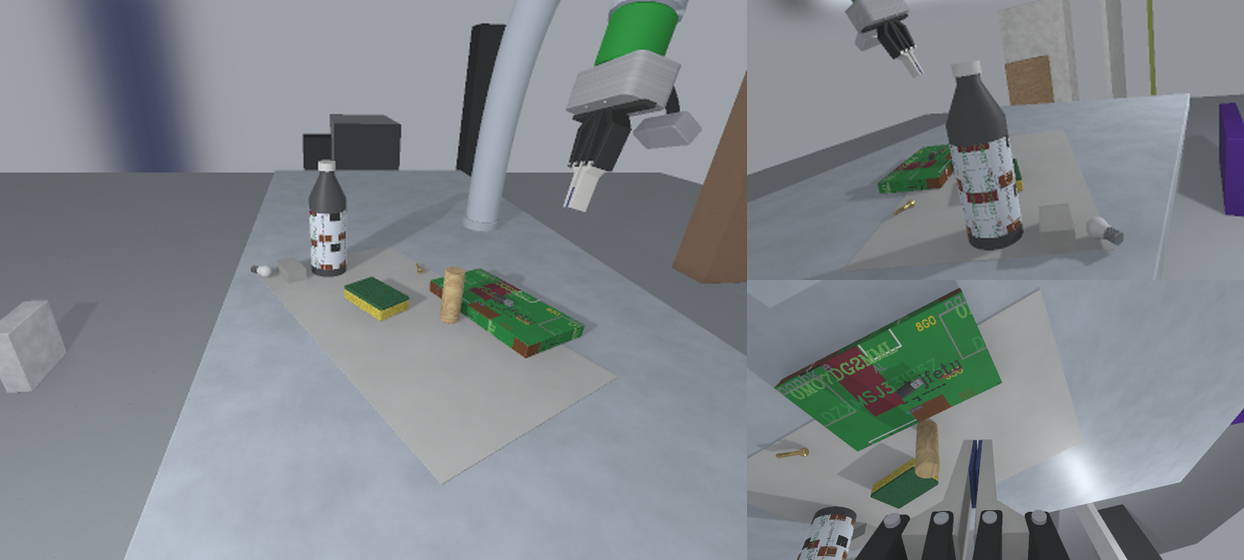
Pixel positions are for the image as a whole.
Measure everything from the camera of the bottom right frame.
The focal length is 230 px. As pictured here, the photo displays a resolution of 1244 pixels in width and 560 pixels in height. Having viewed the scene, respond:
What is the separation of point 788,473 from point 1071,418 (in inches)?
17.67

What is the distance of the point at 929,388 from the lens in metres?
0.277

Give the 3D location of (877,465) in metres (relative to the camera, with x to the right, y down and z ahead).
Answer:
(-0.188, 0.072, 0.364)

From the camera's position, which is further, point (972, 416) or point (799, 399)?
point (972, 416)

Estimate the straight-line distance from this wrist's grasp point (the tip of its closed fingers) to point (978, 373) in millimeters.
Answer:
173

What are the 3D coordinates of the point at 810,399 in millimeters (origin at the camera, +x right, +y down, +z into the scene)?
(-205, -22, 253)

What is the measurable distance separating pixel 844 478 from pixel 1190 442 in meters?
0.733

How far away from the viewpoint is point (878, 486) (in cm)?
37.4

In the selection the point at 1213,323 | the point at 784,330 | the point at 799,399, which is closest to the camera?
the point at 784,330

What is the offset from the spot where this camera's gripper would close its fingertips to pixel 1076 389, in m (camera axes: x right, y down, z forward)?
(0.137, -0.069, 0.236)

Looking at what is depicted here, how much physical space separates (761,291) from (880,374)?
0.115m

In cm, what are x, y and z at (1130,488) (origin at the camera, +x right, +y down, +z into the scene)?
(37.1, 18.7, 62.9)

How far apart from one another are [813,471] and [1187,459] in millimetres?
819

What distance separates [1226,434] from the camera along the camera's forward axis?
2062 mm

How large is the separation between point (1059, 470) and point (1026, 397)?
228mm

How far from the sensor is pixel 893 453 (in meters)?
0.357

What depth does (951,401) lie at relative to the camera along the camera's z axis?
296 millimetres

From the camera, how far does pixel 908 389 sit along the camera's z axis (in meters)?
0.261

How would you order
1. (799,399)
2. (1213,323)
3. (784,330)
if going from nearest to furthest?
1. (784,330)
2. (799,399)
3. (1213,323)

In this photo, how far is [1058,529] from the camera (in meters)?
2.535

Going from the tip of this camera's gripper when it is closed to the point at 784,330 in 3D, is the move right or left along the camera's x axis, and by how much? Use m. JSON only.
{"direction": "left", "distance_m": 0.201}

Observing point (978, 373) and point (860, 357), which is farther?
point (978, 373)

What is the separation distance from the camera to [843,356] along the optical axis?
0.233 meters

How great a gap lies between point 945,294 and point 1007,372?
12.1 centimetres

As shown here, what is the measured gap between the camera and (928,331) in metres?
0.237
